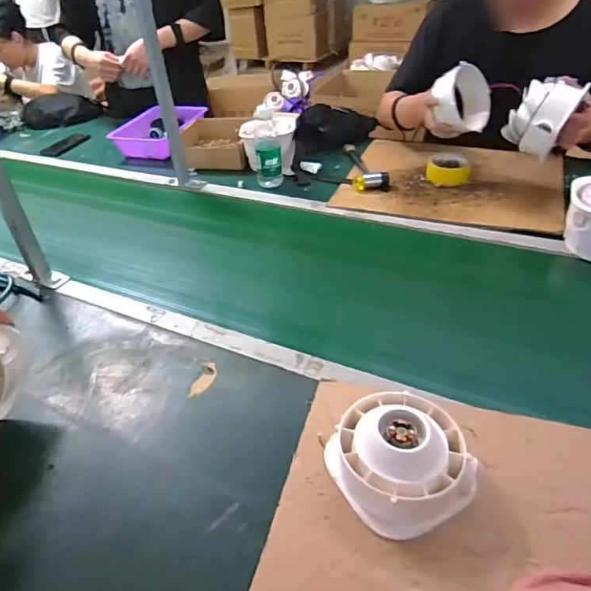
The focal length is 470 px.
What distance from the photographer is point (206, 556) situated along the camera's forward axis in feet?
1.57

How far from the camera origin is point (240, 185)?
3.704 feet

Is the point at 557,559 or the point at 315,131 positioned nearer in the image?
the point at 557,559

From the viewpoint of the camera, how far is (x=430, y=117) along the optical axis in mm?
974

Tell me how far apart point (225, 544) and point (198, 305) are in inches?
20.96

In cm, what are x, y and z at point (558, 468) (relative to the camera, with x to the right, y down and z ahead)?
(27.5, 18.1, 52.3)

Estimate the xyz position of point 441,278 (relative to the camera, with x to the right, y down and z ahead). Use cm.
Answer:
(27.9, -3.3, 92.8)

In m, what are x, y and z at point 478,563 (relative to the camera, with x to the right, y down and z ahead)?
(0.169, 0.249, 0.462)

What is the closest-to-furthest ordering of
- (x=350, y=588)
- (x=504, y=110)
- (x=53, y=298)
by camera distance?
(x=350, y=588) → (x=53, y=298) → (x=504, y=110)

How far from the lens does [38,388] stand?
64.6cm

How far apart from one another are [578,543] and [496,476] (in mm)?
87

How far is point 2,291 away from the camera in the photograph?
2.653 feet

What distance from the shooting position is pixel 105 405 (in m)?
0.62

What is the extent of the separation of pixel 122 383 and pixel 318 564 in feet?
1.16

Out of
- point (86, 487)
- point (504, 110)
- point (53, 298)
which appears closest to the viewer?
point (86, 487)

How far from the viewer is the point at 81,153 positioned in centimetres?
135.2

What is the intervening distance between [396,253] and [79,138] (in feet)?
3.59

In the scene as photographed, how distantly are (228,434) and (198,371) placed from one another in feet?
0.40

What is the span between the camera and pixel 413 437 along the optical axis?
0.49 m

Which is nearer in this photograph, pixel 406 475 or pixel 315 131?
pixel 406 475

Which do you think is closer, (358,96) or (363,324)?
(363,324)

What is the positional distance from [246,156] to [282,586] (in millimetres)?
983

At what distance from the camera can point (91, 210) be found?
953 millimetres
